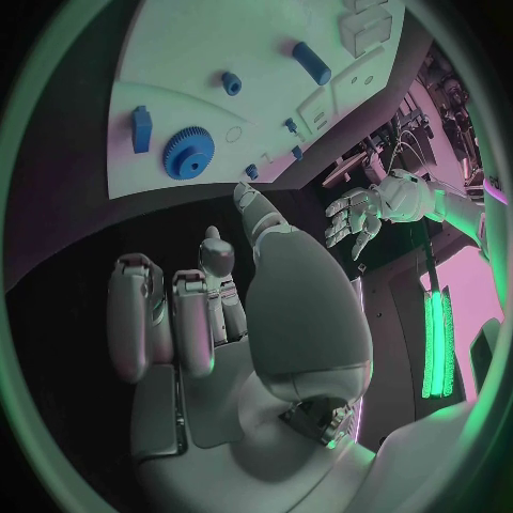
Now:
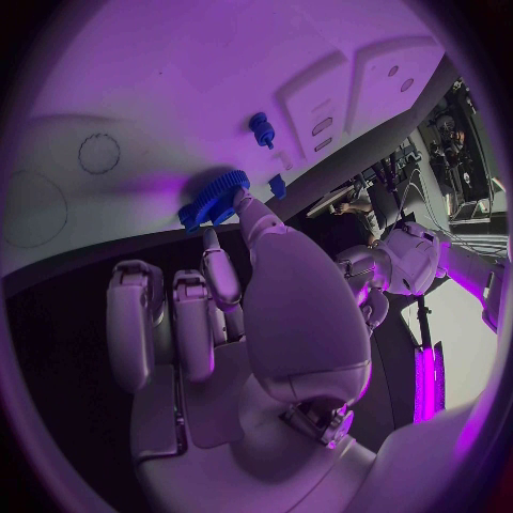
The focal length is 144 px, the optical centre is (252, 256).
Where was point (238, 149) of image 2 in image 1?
[279, 134]
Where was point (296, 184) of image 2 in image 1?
[309, 152]
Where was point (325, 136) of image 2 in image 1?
[322, 121]
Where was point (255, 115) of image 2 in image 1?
[287, 120]
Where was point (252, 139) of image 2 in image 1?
[287, 129]
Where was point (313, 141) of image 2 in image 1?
[315, 125]
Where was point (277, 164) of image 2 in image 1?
[296, 139]
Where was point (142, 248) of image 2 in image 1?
[216, 196]
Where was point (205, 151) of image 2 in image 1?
[267, 135]
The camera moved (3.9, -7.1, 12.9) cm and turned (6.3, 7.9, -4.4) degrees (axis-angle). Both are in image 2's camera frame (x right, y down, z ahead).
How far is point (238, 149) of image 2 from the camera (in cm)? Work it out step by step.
Same point in image 1: (279, 134)
Lens distortion: too large to triangulate
Depth by eye ≈ 10.6 cm
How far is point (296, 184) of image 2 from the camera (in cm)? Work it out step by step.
Same point in image 1: (309, 152)
Lens distortion: too large to triangulate
Depth by eye ≈ 26.8 cm
